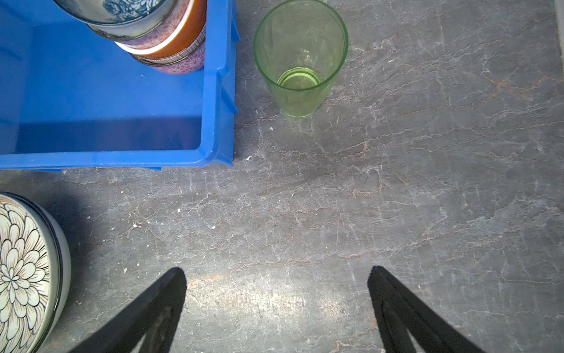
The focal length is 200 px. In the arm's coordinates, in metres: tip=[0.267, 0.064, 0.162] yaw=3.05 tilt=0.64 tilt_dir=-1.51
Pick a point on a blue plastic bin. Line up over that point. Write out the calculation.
Blue plastic bin: at (91, 109)
Going straight down, the gripper lands at: (288, 233)
Offset right in the image: about -0.286 m
Offset up in the image: about 0.161 m
Image right, in the arm's axes = (cos(yaw), sin(yaw)) = (cos(3.05), sin(3.05)) = (-0.996, 0.091)
Image up, in the arm's axes = (-sin(yaw), cos(yaw)) = (-0.091, -0.996)
Move = offset right * image right + offset up * image up = -0.286 * (-0.996, 0.091) + 0.161 * (-0.091, -0.996) = (0.270, -0.186) m
Target = tip + move = (0.267, 0.064) + (0.270, -0.186) = (0.537, -0.122) m
Distance to move = sqrt(0.270^2 + (-0.186)^2) = 0.328 m
Lined up before the move (within 0.02 m)? 0.328 >= 0.02, so no
